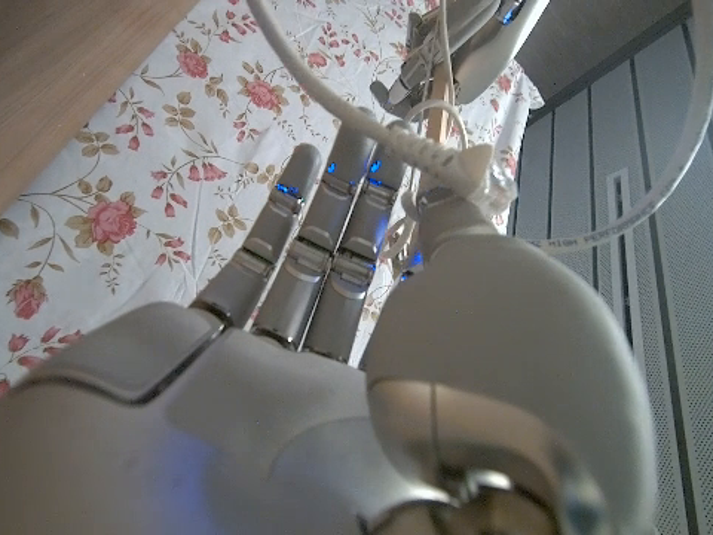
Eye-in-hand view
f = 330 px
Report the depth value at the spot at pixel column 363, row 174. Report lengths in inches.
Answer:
That's 4.8 in.
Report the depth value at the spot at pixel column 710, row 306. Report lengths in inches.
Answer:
That's 44.9 in.
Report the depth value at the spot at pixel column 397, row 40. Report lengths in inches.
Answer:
That's 34.0 in.
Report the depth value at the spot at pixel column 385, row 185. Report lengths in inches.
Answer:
That's 4.9 in.
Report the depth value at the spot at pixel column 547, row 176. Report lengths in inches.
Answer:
That's 78.6 in.
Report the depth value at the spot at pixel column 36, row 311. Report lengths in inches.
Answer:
That's 13.9 in.
